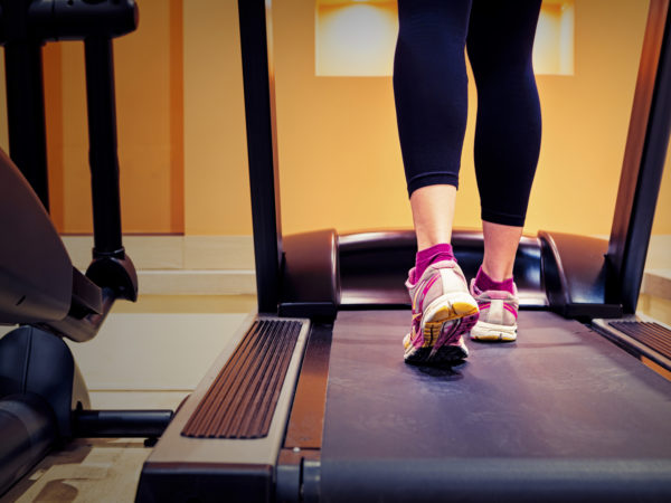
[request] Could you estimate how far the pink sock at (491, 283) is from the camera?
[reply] Approx. 1.35 metres.
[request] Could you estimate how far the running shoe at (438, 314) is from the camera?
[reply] Approx. 1.04 metres.
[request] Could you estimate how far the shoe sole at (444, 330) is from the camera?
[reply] Approx. 1.08 metres.
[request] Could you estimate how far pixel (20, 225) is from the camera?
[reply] Approx. 0.88 metres.
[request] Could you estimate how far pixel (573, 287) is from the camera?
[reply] Approx. 1.69 metres.
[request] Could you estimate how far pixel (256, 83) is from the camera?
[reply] Approx. 1.61 metres.
